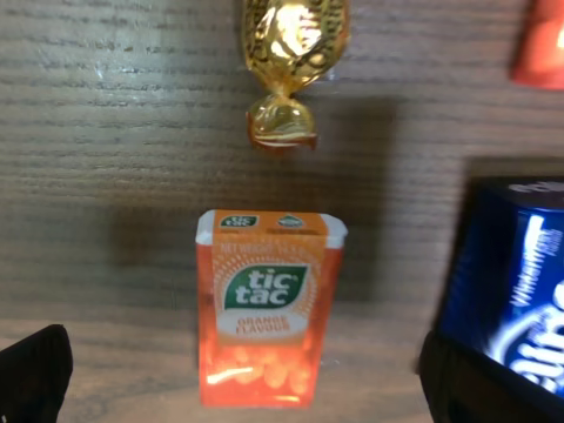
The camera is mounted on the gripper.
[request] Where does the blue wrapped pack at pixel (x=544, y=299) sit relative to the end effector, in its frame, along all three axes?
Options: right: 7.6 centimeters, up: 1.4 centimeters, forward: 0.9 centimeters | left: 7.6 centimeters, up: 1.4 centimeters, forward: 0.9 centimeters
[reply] right: 7.6 centimeters, up: 1.4 centimeters, forward: 0.9 centimeters
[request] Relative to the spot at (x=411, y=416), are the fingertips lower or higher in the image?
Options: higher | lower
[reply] higher
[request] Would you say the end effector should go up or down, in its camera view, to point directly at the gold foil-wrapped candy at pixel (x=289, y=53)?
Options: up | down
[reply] up
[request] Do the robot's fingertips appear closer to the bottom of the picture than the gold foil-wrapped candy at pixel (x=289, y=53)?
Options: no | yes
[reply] yes
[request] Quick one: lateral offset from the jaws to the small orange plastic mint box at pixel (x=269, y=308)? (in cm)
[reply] Right: 0.8 centimeters
